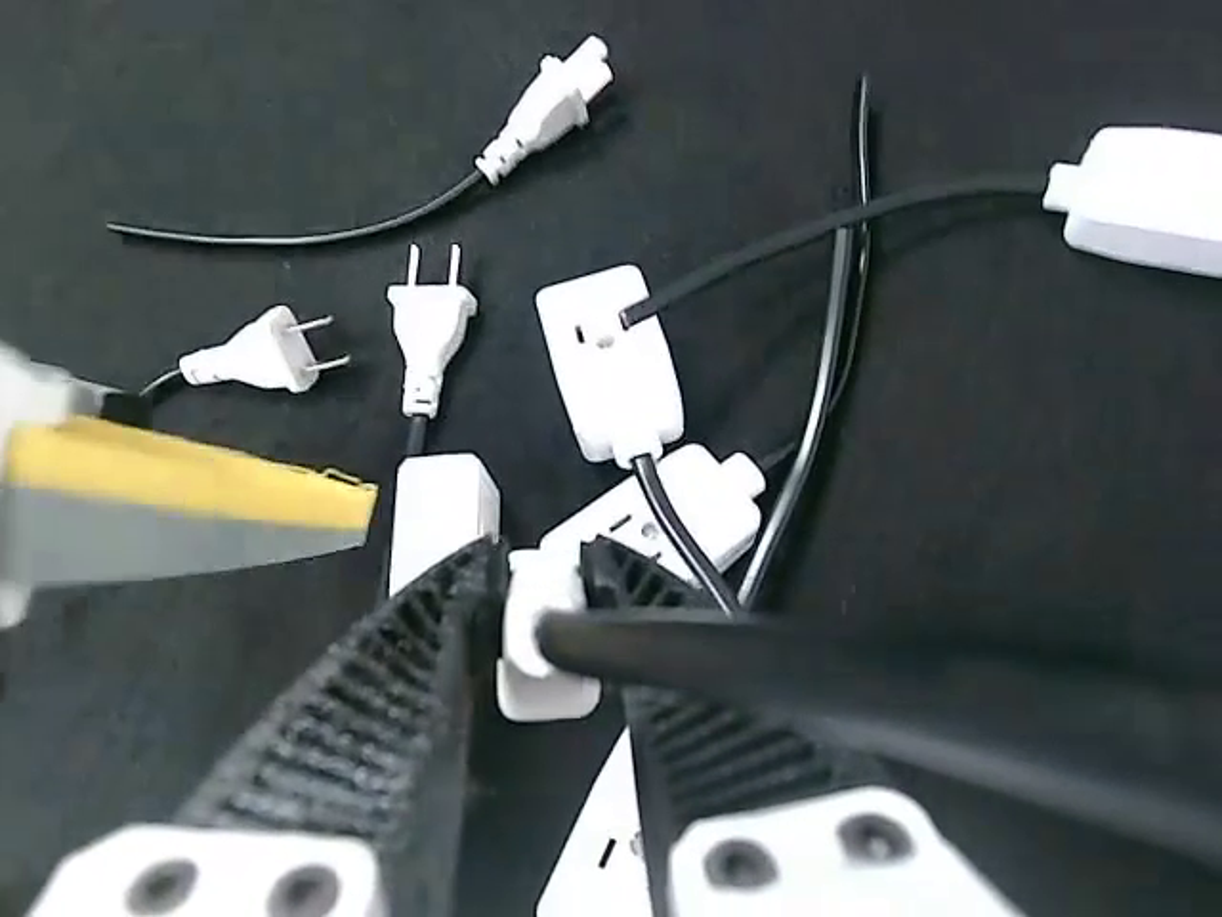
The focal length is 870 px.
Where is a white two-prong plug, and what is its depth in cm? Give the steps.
Pixel: (430, 316)
Opposite edges: (395, 335), (465, 325)
Apparent size = √((465 - 395)² + (335 - 325)²) = 71 px
Physical size ≈ 2.0 cm
Distance from the camera = focal length × physical size / apparent size = 870 × 2.0 / 71 = 24.5 cm
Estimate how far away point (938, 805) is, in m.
0.188
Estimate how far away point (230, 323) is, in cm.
27.2
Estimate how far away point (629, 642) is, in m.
0.096
